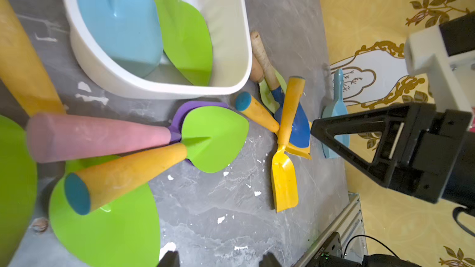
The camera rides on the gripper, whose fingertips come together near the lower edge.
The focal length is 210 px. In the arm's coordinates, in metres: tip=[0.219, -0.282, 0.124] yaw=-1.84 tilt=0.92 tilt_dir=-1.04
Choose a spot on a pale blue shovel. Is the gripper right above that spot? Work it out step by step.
Pale blue shovel: pixel (116, 6)
Where the gripper would land: (128, 225)
Offset right in the picture ≈ -0.021 m
Offset up in the picture ≈ 0.181 m
Picture right, in the arm's axes = (cos(yaw), sin(yaw)) = (cos(-1.84), sin(-1.84)) = (-0.266, -0.964)
Picture up, in the arm's axes = (-sin(yaw), cos(yaw)) = (0.964, -0.266)
Move = offset right * picture right + offset up * picture up = -0.021 * (-0.266, -0.964) + 0.181 * (0.964, -0.266) = (0.180, -0.028) m
Goal = tip + move = (0.219, -0.282) + (0.180, -0.028) = (0.399, -0.310) m
Length of the move = sqrt(0.180^2 + (-0.028)^2) = 0.182 m
Lined up (within 0.02 m)? 0.182 >= 0.02, so no
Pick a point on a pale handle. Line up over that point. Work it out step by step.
Pale handle: pixel (258, 49)
Where the gripper would land: (128, 225)
Offset right in the picture ≈ 0.171 m
Offset up in the picture ≈ 0.214 m
Picture right, in the arm's axes = (cos(yaw), sin(yaw)) = (cos(-1.84), sin(-1.84)) = (-0.266, -0.964)
Picture up, in the arm's axes = (-sin(yaw), cos(yaw)) = (0.964, -0.266)
Move = offset right * picture right + offset up * picture up = 0.171 * (-0.266, -0.964) + 0.214 * (0.964, -0.266) = (0.161, -0.222) m
Goal = tip + move = (0.219, -0.282) + (0.161, -0.222) = (0.380, -0.504) m
Length of the move = sqrt(0.161^2 + (-0.222)^2) = 0.274 m
Lined up before the move (within 0.02 m)? 0.274 >= 0.02, so no
